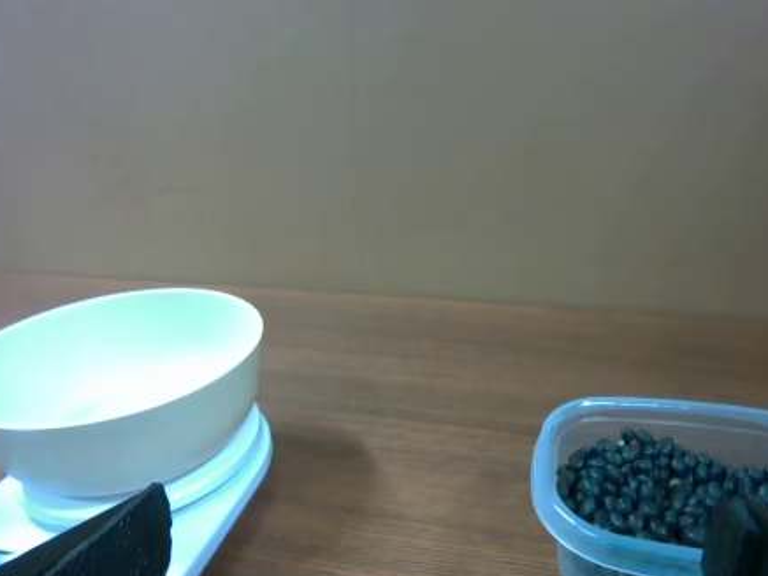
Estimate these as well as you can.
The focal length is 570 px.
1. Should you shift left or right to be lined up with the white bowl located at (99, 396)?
Left.
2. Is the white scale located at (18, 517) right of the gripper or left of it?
Left.
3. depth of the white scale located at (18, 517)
31.7 centimeters.
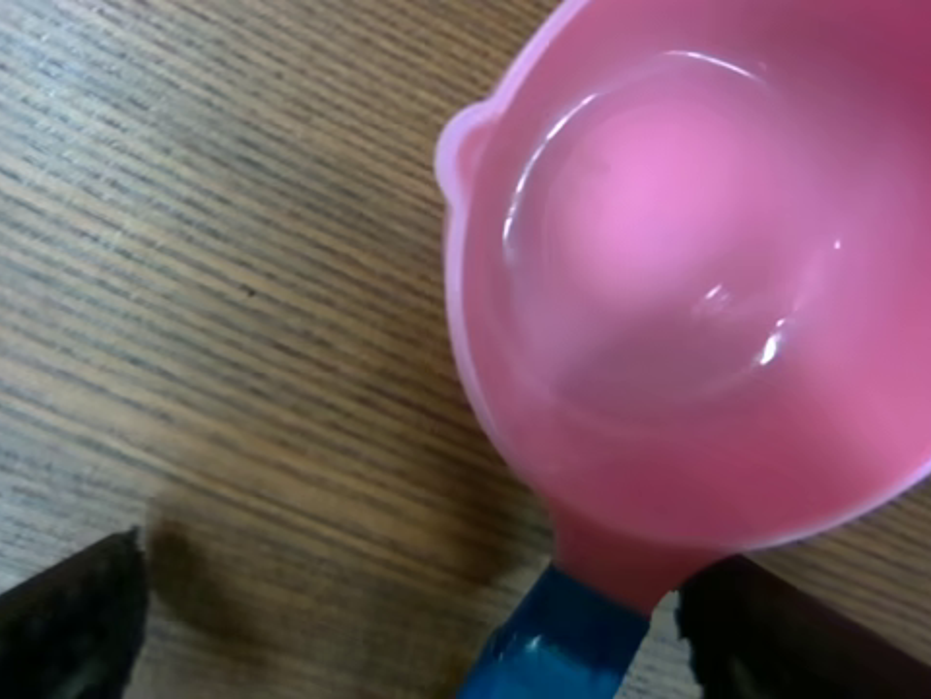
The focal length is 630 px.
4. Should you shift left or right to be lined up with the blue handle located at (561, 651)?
Right.
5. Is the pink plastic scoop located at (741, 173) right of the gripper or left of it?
Right.
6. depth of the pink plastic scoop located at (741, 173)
8.9 centimeters.
